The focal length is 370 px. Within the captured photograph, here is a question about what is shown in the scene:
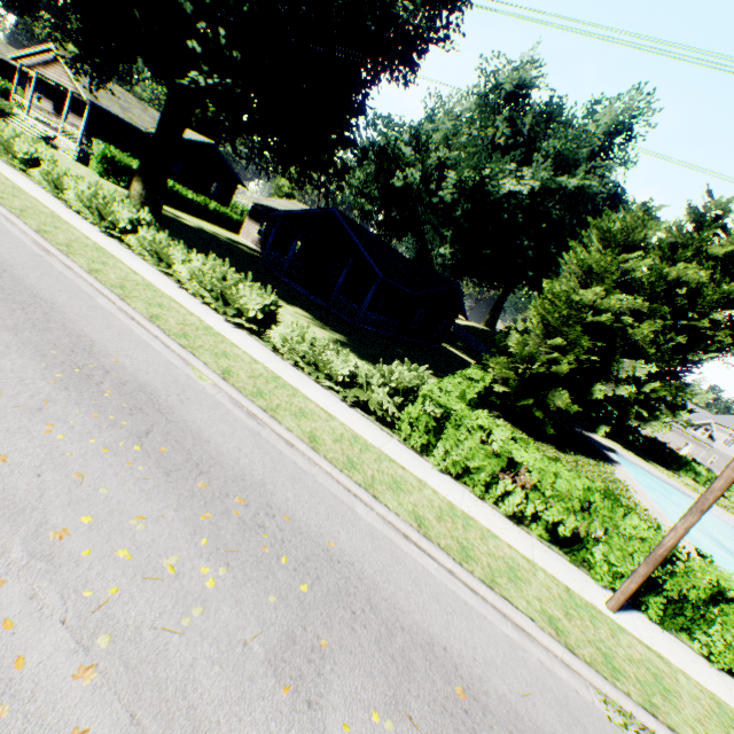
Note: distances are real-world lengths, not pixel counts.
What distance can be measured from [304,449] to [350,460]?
105 centimetres

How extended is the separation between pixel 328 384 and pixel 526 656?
7.44 m

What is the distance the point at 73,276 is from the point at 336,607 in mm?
10151

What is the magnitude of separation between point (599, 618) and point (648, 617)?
2.07 meters

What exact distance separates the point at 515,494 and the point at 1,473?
9.17m

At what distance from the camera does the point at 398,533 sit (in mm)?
6480

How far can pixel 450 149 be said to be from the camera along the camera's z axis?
35688mm

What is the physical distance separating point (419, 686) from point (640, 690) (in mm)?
4246

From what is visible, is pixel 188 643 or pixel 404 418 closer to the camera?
pixel 188 643

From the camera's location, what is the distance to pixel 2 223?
1032 centimetres

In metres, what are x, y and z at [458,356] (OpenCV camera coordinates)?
(9.41, -1.12, 37.88)

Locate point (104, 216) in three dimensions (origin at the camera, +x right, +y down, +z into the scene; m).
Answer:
(-10.02, -5.77, 14.03)

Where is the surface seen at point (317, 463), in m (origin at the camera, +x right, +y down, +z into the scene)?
(-0.97, 1.89, 7.16)

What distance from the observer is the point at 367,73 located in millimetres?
22469

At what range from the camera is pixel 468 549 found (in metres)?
6.88

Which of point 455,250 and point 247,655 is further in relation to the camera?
point 455,250

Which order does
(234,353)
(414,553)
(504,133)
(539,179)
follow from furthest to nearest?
(504,133) > (539,179) > (234,353) > (414,553)

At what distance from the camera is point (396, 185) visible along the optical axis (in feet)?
111

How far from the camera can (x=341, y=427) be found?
892 cm

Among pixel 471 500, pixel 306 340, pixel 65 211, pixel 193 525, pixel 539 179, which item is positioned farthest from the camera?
pixel 539 179

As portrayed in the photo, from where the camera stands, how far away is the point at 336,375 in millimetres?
10820

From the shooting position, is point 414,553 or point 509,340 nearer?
point 414,553

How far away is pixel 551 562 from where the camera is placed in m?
8.02
